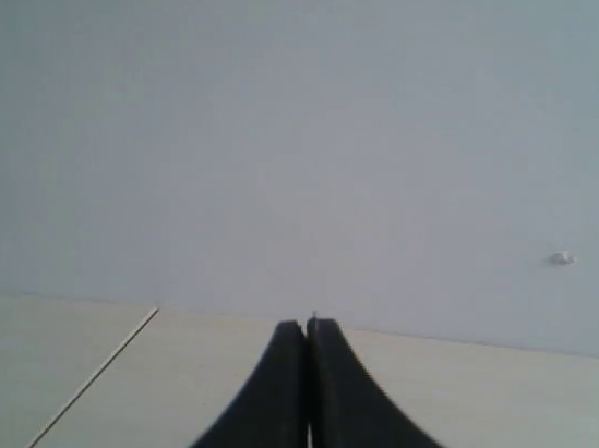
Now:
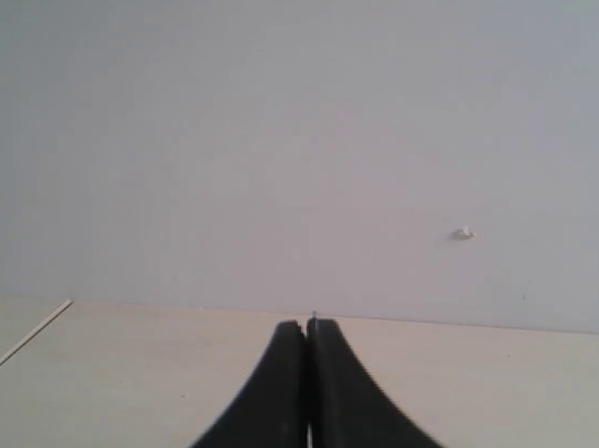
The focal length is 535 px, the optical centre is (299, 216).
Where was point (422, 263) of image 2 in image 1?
[513, 287]
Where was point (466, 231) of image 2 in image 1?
[565, 256]
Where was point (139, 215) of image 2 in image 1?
[219, 230]
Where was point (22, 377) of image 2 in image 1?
[113, 393]
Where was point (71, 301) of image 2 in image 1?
[156, 308]
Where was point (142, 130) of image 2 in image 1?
[222, 149]
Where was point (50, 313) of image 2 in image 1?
[138, 321]
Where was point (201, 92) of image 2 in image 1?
[280, 111]
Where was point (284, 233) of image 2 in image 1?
[363, 252]
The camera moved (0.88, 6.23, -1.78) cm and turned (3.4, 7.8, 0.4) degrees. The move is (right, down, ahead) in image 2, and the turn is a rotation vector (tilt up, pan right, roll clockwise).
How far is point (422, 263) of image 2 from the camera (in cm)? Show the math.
Match in image 1: (513, 287)
Lens distortion: small
With the camera's turn undone = (513, 287) rotated by (-3.4, -7.8, -0.4) degrees = (435, 315)
Shift in y = 315 − 263 = 52 px
Pixels from centre = 315 − 216 = 99 px
Depth = (focal length × move down − pixels from centre × move ahead) / shift = (535 × 6.23 − 99 × (-1.78)) / 52 = (3333.05 − (-176.22)) / 52 = 3509.27 / 52 = 67.5 cm
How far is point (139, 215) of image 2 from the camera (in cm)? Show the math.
Match in image 1: (219, 230)
Lens distortion: small
With the camera's turn undone = (219, 230) rotated by (-3.4, -7.8, -0.4) degrees = (142, 264)
Shift in y = 264 − 215 = 49 px
Pixels from centre = 264 − 216 = 48 px
Depth = (focal length × move down − pixels from centre × move ahead) / shift = (535 × 6.23 − 48 × (-1.78)) / 49 = (3333.05 − (-85.44)) / 49 = 3418.49 / 49 = 69.8 cm
